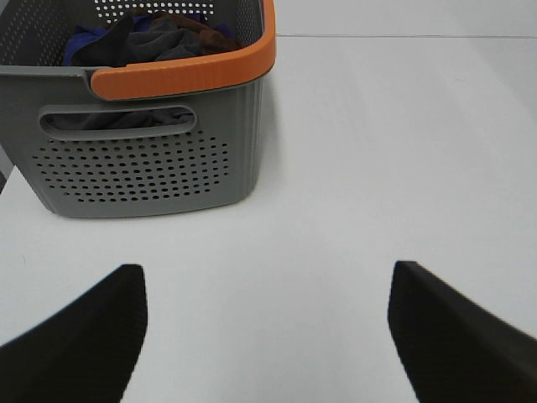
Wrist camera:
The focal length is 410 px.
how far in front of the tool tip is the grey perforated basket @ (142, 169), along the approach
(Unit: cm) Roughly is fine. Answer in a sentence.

Along the gripper's pointing direction, the grey perforated basket @ (142, 169) lies ahead of the fingertips by 26 cm.

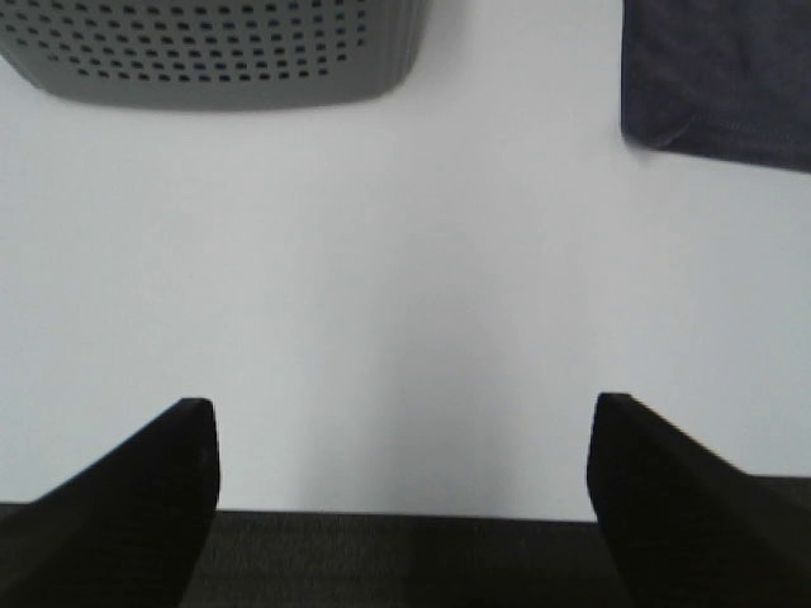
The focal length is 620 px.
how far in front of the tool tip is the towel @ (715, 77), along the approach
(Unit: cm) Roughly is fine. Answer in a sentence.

Along the gripper's pointing direction, the towel @ (715, 77) lies ahead of the fingertips by 31 cm.

